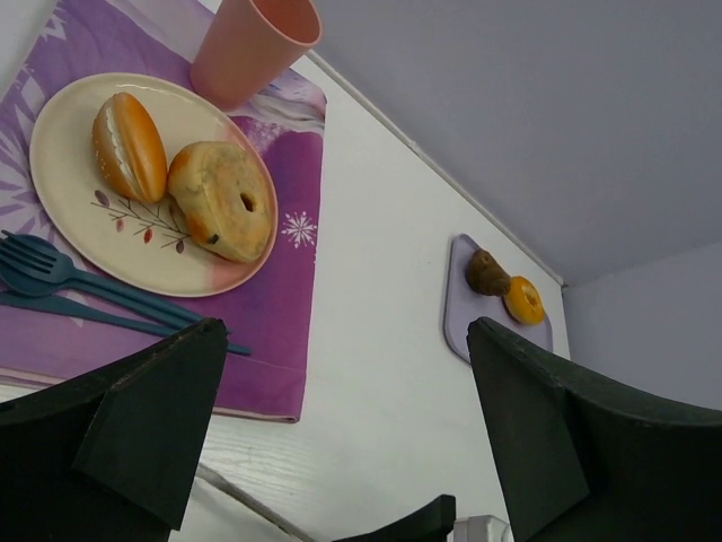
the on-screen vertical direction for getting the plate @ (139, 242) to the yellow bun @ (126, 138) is up
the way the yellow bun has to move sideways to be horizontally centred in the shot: right.
